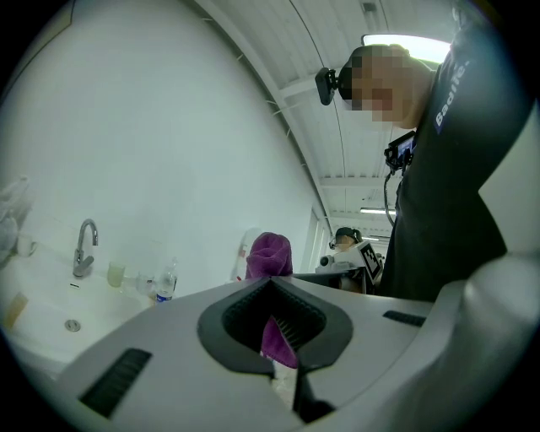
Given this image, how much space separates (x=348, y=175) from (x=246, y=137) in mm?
2146

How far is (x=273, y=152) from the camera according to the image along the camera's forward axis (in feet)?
4.616

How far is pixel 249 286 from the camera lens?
0.309ft

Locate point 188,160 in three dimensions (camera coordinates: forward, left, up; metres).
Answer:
(0.656, 0.491, 0.336)

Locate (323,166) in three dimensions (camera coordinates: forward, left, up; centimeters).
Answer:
(226.4, -103.1, 96.4)

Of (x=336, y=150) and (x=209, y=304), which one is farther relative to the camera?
(x=336, y=150)

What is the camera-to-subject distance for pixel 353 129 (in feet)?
4.496

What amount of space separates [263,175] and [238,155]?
35.9cm

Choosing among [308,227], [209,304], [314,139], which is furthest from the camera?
[308,227]

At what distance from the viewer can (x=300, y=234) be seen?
223.7 centimetres

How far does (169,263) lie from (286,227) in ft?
4.636

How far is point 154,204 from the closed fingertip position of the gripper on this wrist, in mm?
738

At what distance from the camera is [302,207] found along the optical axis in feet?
7.348

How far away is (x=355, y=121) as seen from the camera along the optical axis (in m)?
1.250

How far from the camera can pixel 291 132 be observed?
1.752 metres

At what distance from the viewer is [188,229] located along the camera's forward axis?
2.251ft

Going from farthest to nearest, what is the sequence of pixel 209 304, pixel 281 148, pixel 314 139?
pixel 314 139
pixel 281 148
pixel 209 304

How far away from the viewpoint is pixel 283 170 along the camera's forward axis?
5.316 feet

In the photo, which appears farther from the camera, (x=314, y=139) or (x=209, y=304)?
(x=314, y=139)

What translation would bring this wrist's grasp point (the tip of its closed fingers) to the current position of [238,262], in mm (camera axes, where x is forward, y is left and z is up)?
(885, 268, -328)

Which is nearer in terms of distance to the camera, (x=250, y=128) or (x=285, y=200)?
(x=250, y=128)

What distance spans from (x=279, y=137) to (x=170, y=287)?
1789mm

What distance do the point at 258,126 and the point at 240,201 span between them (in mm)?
815

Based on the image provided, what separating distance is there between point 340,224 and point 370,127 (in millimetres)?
3428

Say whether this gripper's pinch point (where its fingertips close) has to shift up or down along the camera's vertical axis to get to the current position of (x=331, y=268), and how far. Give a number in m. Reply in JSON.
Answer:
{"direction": "down", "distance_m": 0.041}

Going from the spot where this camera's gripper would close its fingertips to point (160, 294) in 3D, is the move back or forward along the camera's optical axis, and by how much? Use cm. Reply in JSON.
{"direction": "forward", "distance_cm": 22.7}

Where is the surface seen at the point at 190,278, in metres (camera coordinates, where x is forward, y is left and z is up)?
(0.684, 0.506, -0.396)
